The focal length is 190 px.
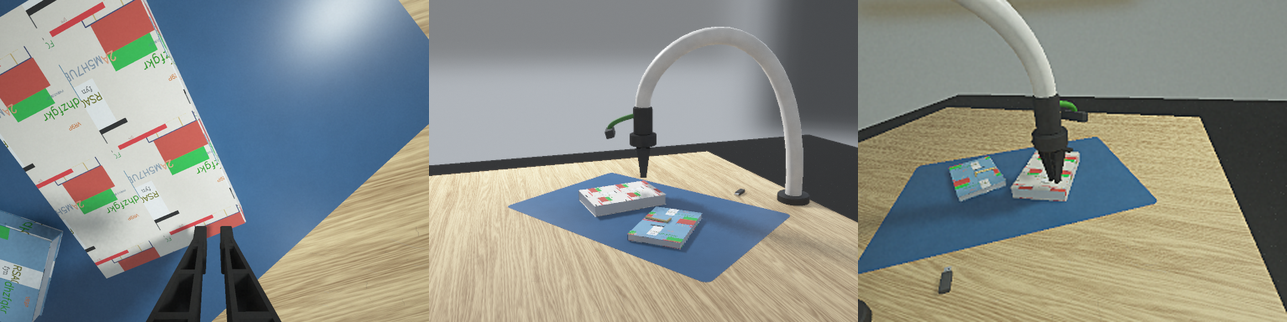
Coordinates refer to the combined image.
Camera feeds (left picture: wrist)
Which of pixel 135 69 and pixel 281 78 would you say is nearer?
pixel 135 69

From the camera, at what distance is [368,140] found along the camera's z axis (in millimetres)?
179

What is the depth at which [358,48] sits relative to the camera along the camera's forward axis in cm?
15.8

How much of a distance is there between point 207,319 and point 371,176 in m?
0.25

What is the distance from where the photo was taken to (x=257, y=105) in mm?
169

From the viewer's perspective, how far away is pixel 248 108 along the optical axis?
169 mm

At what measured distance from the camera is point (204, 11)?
15.0 cm

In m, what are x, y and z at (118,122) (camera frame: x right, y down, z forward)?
(-0.073, -0.029, 0.142)

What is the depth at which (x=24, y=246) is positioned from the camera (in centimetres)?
18.5

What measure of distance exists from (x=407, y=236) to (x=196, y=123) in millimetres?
263

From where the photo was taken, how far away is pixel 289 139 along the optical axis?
0.18 meters

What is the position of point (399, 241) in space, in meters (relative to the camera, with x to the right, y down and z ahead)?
(0.208, 0.090, 0.209)

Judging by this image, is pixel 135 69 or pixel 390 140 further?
pixel 390 140

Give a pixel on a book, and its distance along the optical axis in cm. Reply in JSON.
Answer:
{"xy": [110, 129], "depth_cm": 14.3}

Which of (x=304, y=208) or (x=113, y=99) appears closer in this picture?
(x=113, y=99)

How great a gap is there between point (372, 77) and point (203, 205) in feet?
0.61

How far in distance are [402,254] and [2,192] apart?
43.6 cm

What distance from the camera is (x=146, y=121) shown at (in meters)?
0.14
